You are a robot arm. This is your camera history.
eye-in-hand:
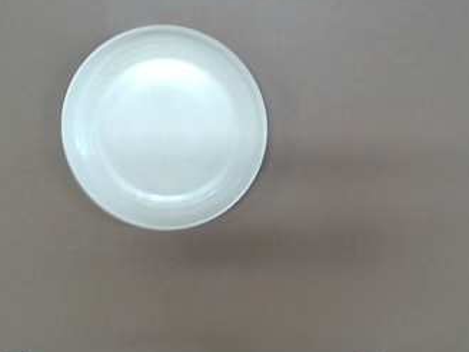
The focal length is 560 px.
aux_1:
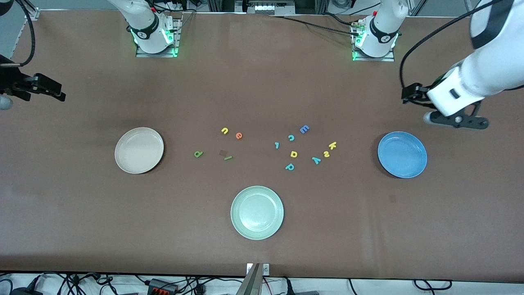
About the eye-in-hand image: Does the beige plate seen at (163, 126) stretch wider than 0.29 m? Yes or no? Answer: no
